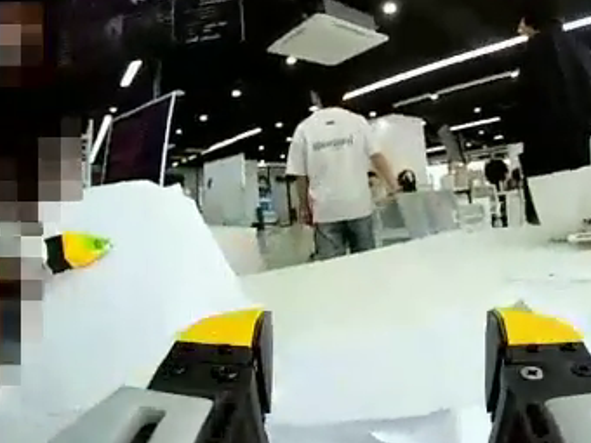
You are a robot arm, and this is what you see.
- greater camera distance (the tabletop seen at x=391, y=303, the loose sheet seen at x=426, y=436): the tabletop
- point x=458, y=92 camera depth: 4847mm
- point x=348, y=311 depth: 432mm
